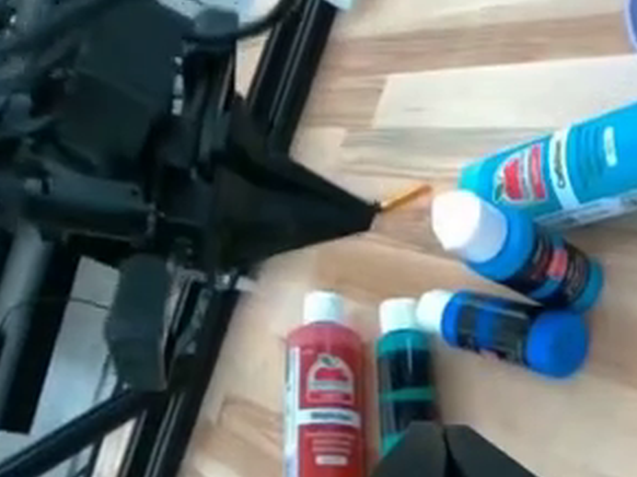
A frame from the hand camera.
If fog creeps into the image from the top edge, which of the teal-capped black bottle near (x=406, y=348) or the red bottle near (x=322, y=436) is swallowed first? Return JSON.
Answer:
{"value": "the teal-capped black bottle"}
Reading the image from right to left, which do you come to first, the white cap near (x=469, y=219) or the red bottle near (x=322, y=436)? Return JSON.
Answer:
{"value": "the white cap"}
Would the white cap near (x=469, y=219) be in the half of this photo touching the neighbouring image if the neighbour went on the right? Return JSON.
Answer:
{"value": "yes"}
